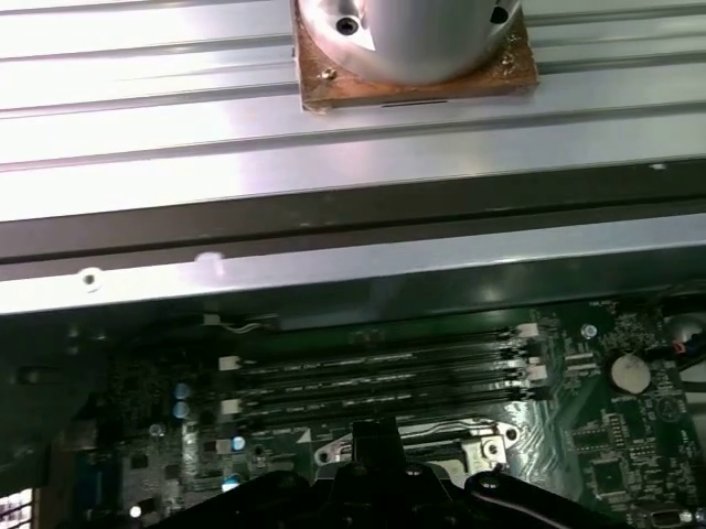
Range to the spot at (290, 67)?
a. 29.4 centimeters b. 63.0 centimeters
a
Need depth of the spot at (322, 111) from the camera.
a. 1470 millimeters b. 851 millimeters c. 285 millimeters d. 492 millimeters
c
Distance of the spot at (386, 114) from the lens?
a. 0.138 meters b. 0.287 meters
b
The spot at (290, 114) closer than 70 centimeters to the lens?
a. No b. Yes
b
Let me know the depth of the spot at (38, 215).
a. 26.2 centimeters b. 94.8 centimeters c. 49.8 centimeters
a
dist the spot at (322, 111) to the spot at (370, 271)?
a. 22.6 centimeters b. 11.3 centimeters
a
